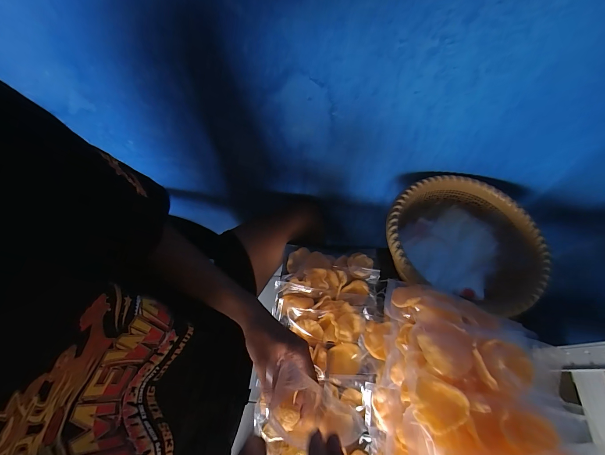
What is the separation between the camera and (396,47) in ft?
1.17

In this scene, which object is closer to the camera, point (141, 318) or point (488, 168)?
point (141, 318)

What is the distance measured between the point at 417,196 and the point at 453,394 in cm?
34.1

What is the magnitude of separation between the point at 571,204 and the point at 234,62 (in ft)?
2.29

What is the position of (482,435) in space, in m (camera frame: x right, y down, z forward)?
(0.190, 0.219, 0.299)

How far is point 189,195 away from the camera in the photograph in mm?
715

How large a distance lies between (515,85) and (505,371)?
14.46 inches

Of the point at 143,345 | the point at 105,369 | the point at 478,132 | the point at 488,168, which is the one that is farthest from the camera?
the point at 488,168

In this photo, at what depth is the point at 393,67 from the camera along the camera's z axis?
0.38 meters

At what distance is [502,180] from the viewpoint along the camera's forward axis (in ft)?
1.83

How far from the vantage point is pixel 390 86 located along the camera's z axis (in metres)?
0.41

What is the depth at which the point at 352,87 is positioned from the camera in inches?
16.22

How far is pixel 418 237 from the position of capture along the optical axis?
23.32 inches

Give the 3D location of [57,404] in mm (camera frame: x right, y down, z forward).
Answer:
(-183, 132, 212)

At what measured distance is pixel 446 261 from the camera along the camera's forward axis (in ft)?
1.85

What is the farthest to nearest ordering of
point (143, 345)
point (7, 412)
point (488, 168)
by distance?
point (488, 168) > point (143, 345) > point (7, 412)

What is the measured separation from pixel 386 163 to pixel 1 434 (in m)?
0.58

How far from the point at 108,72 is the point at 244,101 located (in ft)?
0.68

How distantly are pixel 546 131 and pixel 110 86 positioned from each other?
70.2 cm

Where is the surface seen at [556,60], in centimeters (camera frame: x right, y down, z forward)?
(31.6, -20.7, 35.3)

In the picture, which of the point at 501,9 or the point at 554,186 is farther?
the point at 554,186

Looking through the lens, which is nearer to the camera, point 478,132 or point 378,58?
point 378,58

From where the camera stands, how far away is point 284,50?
1.175ft
